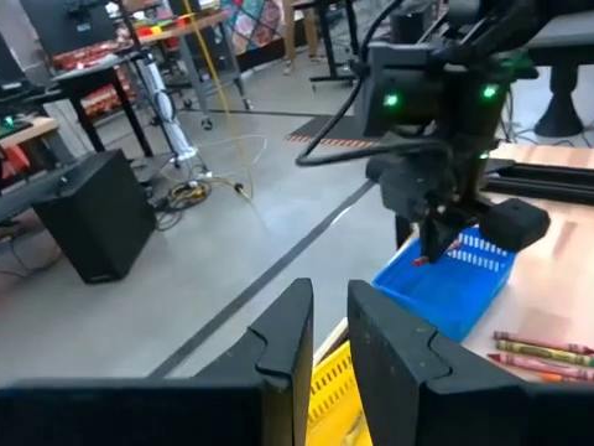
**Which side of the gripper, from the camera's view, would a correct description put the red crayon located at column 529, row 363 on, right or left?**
Right.

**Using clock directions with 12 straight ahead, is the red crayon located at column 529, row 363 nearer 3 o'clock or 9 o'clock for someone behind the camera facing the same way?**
3 o'clock.

